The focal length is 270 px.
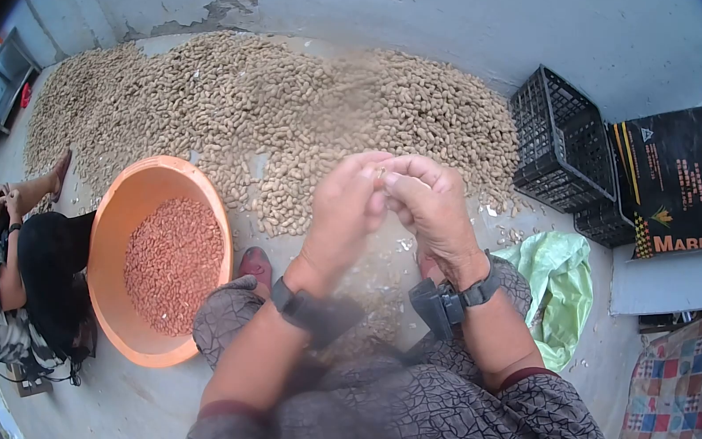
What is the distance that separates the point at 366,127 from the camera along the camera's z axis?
0.725 metres

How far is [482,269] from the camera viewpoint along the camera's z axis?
0.801 ft

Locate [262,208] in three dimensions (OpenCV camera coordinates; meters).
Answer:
(-0.244, -0.032, 0.728)

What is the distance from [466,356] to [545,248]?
0.411m

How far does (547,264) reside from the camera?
20.94 inches

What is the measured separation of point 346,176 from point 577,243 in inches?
26.61

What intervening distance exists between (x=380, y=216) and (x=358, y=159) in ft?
0.208

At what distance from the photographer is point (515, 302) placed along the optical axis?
0.307 metres

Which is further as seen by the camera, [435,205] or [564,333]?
[564,333]

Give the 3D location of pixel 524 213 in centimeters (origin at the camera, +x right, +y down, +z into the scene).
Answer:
(60.8, -2.8, 81.9)

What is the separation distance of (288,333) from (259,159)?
0.662 m

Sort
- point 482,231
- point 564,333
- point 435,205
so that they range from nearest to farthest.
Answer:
point 435,205 → point 564,333 → point 482,231

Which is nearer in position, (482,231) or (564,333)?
(564,333)

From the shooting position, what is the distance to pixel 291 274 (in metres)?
0.240

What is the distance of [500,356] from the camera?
0.838ft

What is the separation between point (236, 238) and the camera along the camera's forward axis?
0.711 metres

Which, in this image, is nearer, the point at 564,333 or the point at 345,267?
the point at 345,267

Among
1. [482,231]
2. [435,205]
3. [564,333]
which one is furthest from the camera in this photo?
[482,231]

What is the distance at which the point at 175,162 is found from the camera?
55.2 centimetres

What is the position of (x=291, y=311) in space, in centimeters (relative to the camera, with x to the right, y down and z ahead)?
(-5.5, 8.3, 23.5)

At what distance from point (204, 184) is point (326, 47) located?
79.1 cm

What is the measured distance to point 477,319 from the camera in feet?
0.860

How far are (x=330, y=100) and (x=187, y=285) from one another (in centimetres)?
64.8
